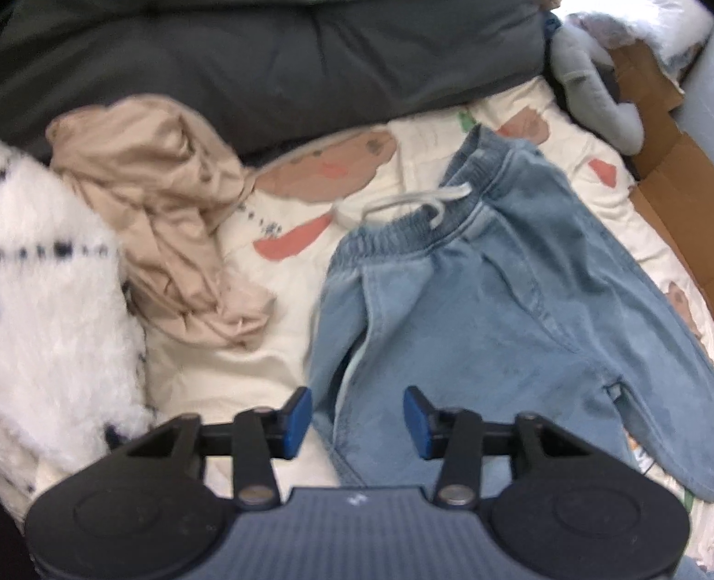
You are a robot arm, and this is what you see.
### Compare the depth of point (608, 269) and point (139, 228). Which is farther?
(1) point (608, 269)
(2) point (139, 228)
1

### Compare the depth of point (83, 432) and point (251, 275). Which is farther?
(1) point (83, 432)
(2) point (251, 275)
2

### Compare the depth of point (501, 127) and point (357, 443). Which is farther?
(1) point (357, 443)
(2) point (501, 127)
2

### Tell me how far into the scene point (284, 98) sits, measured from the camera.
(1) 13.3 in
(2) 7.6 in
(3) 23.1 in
1

